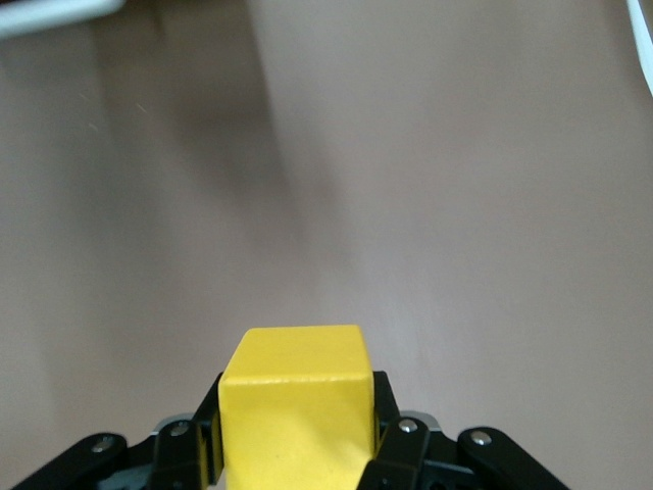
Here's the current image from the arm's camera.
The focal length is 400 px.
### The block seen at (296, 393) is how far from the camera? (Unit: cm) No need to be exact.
Along the camera's viewing axis, the block seen at (296, 393) is 12 cm out.

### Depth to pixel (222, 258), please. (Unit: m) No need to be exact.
Pixel (222, 258) appears at a camera distance of 0.41 m.

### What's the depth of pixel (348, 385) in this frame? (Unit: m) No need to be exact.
The range from the camera to pixel (348, 385) is 0.12 m.

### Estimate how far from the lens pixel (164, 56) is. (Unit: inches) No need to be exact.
From where the picture was taken, pixel (164, 56) is about 16 in away.

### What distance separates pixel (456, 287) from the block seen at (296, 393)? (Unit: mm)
Between pixel (456, 287) and the block seen at (296, 393), the distance is 314 mm.

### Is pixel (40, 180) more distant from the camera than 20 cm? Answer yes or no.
yes

